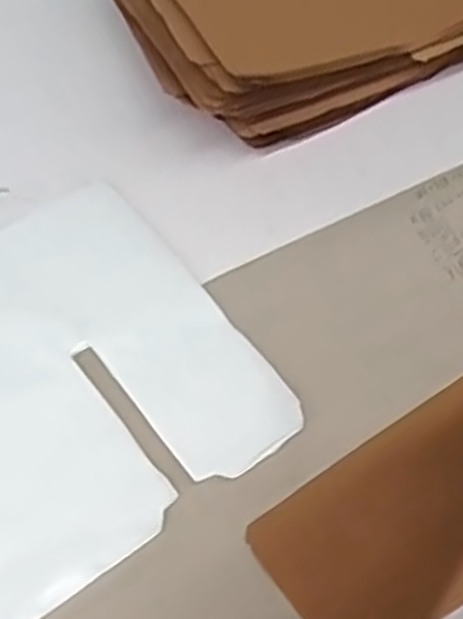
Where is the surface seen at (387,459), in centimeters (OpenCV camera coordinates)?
(6.4, 6.2, 31.7)

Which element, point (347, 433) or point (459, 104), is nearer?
point (347, 433)

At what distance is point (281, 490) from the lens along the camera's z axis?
0.344 meters

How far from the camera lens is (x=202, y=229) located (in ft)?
1.415

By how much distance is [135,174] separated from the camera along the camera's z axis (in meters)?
0.453

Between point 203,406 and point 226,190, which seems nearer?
point 203,406

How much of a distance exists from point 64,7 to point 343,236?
23.0 centimetres

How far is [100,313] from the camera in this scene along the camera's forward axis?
404 millimetres

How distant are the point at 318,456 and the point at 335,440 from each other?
0.034 ft

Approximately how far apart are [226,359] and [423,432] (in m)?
0.110

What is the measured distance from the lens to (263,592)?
12.70 inches

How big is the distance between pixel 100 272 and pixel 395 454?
183 millimetres

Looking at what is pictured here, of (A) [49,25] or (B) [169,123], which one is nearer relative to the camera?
(B) [169,123]

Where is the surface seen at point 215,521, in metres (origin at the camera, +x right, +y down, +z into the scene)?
(-0.007, 0.093, 0.341)

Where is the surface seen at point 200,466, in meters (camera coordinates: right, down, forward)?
(-0.014, 0.071, 0.354)

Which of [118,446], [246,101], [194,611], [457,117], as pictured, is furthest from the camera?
[457,117]

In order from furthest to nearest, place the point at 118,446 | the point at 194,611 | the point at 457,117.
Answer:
the point at 457,117 > the point at 118,446 > the point at 194,611

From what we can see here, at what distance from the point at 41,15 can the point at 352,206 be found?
0.752ft

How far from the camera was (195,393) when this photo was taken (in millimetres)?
375

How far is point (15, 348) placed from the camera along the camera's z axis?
396 mm

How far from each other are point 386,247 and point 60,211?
171mm

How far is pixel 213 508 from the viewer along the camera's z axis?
344 mm

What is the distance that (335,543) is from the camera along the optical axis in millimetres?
320
